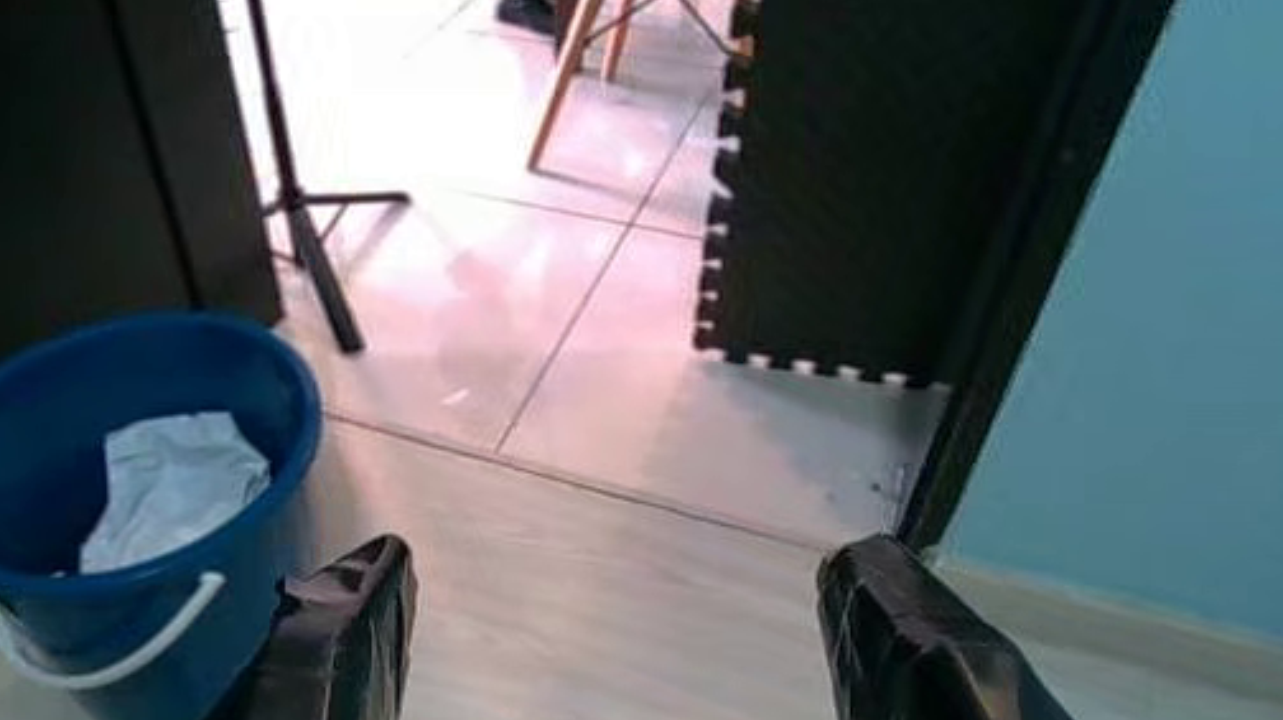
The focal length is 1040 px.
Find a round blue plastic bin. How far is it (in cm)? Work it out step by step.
Position in the image: (148, 639)
Edges: (1, 649), (267, 331)
Span in the image = √((267 − 1)² + (649 − 331)²) = 415 px
Actual span ≈ 32.5 cm
Depth = focal length × actual span / span in the image = 1040 × 32.5 / 415 = 81.4 cm
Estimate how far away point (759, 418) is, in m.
1.208
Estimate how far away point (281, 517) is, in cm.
73.9
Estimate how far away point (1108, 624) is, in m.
0.914
